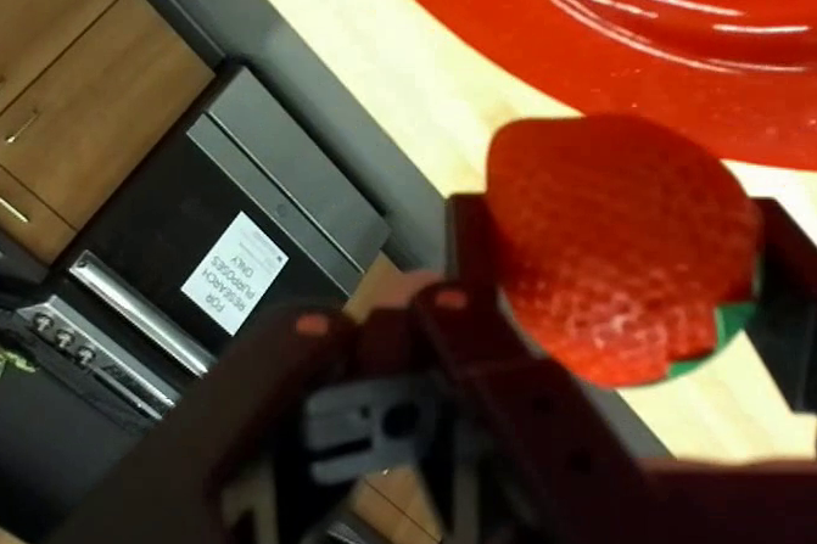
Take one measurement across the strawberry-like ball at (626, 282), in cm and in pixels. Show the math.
Physical span ~ 4.8 cm
Opposite edges: (618, 116), (632, 387)
Apparent span = sqrt((632 - 618)**2 + (387 - 116)**2) = 271 px
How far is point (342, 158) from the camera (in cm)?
286.6
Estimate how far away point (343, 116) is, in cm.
266.6
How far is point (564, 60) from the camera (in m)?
0.313
